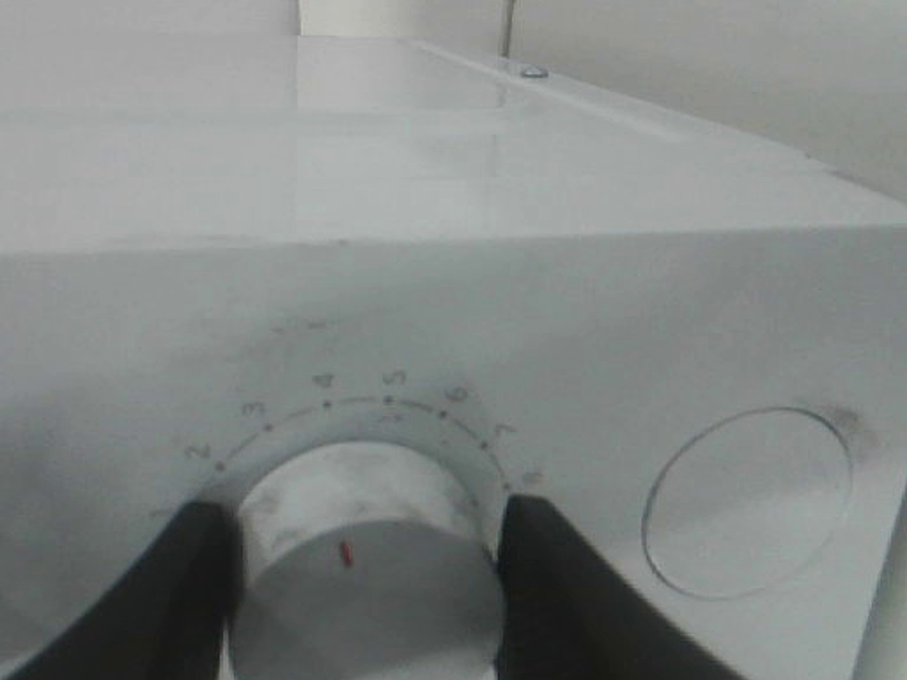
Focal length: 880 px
Question: If the aim is to nudge the round control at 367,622 so it ends up nearer the round button at 750,500, should the gripper contact the round control on its left or right side from the camera's perspective?
Answer: Left

Question: If the round button at 750,500 is struck on the side facing toward the round control, which way does it get knocked from the camera's view, left or right?
Answer: Right

